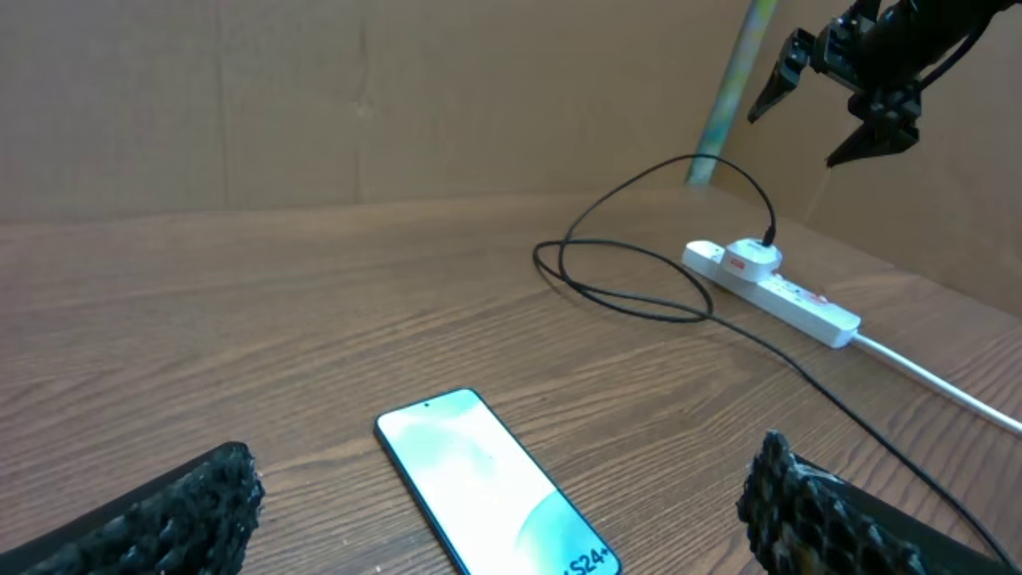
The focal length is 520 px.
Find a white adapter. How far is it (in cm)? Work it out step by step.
Location: (740, 265)
Edges: (704, 241), (858, 328)
Size in pixels = √((858 - 704)² + (328 - 241)²) = 177 px
Actual size ≈ 19.7 cm
Distance from the camera = focal length × actual size / size in pixels = 520 × 19.7 / 177 = 57.9 cm
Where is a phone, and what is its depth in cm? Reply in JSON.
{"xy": [508, 524], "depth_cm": 28.0}
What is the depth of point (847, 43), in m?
0.464
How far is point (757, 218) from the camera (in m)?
0.909
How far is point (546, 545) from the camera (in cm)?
27.3
